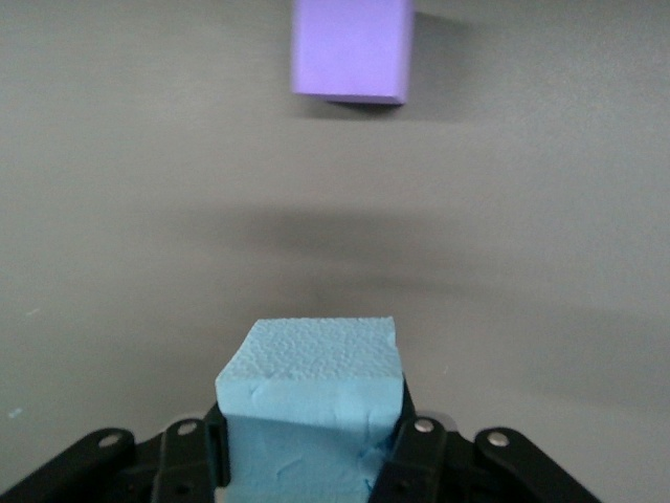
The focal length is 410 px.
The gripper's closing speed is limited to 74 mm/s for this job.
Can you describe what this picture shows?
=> A black gripper has a light blue, foam-like block between its fingers, with a purple block further away on a plain grey surface.
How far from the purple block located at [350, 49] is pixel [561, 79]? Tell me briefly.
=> Estimated: 13.8 centimeters.
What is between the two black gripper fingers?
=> a light blue block
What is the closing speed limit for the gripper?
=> 74 mm/s
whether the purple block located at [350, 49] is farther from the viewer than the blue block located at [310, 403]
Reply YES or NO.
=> YES
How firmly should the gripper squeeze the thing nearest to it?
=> gently, to avoid denting it
